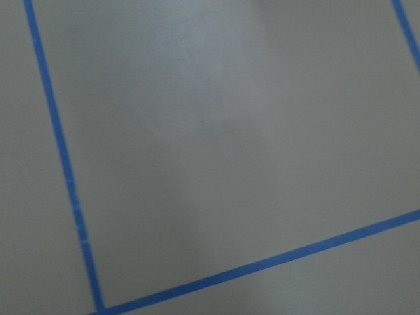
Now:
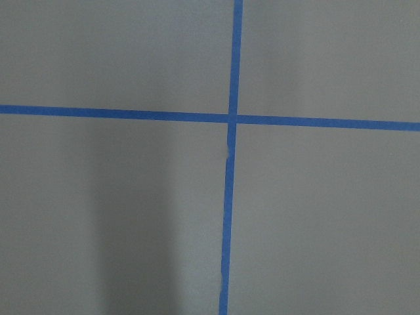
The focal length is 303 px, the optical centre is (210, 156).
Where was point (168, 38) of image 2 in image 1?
[354, 146]
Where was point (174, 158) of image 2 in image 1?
[406, 267]
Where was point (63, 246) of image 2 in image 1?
out of view
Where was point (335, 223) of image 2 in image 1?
out of view
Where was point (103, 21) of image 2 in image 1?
[283, 151]
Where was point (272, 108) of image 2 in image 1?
out of view
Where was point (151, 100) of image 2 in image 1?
[360, 214]
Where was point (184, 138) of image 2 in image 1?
[407, 242]
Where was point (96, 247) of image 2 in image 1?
out of view
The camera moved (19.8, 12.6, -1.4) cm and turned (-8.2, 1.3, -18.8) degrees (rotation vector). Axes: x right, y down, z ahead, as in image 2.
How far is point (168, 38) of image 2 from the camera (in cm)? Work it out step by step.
Match in image 1: (354, 146)
Lens distortion: small
With the camera's turn undone = (354, 146) rotated by (8.2, -1.3, 18.8) degrees = (349, 149)
Shift in x = 349 - 168 = 181 px
Pixels from centre = 349 - 210 = 139 px
Depth = (focal length * move right - pixels from centre * move ahead) / shift = (303 * 19.8 - 139 * (-1.4)) / 181 = (5999.4 - (-194.6)) / 181 = 6194 / 181 = 34.2 cm
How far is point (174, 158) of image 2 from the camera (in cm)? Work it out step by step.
Match in image 1: (406, 267)
Lens distortion: small
With the camera's turn undone = (406, 267) rotated by (8.2, -1.3, 18.8) degrees = (350, 271)
Shift in x = 350 - 174 = 176 px
Pixels from centre = 350 - 210 = 140 px
Depth = (focal length * move right - pixels from centre * move ahead) / shift = (303 * 19.8 - 140 * (-1.4)) / 176 = (5999.4 - (-196)) / 176 = 6195.4 / 176 = 35.2 cm
